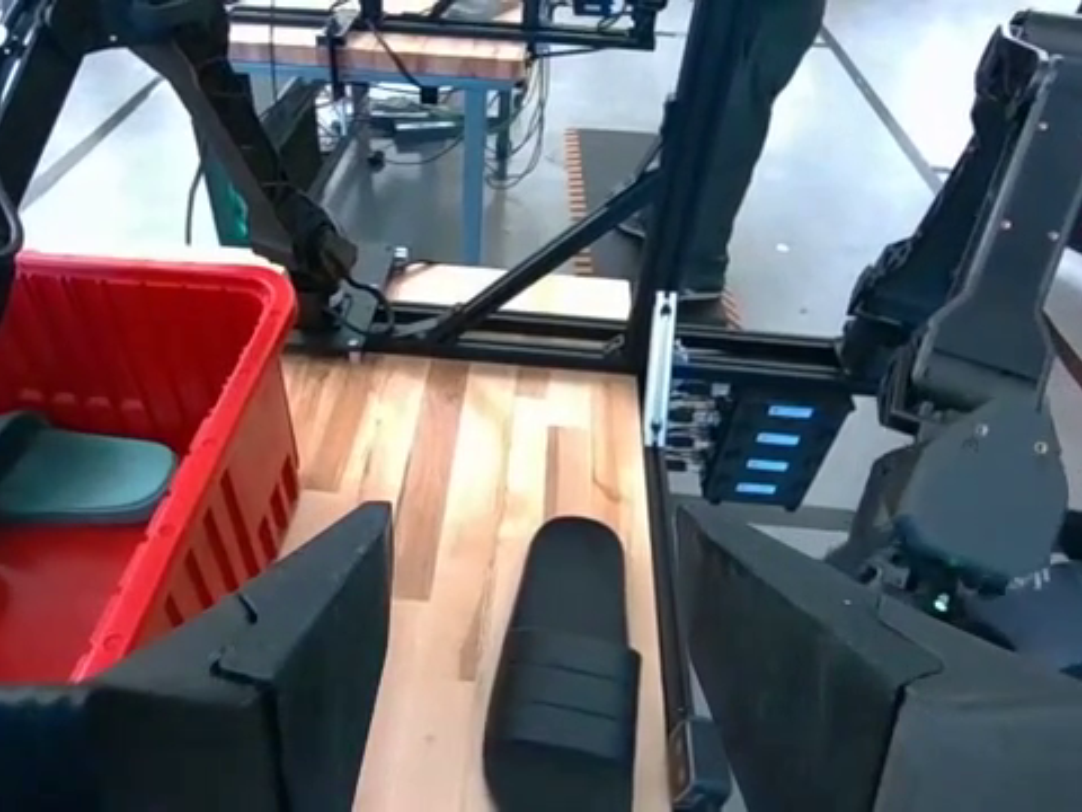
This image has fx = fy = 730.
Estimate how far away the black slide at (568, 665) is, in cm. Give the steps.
True size ≈ 9.3 cm
Opposite edges: (501, 661), (639, 670)
Size in the image = √((639 − 501)² + (670 − 661)²) = 138 px
Distance from the camera = focal length × true size ÷ size in the image = 730 × 9.3 ÷ 138 = 49.2 cm
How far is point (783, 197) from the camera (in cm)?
311.3
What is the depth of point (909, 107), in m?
3.87
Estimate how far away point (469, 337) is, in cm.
81.5
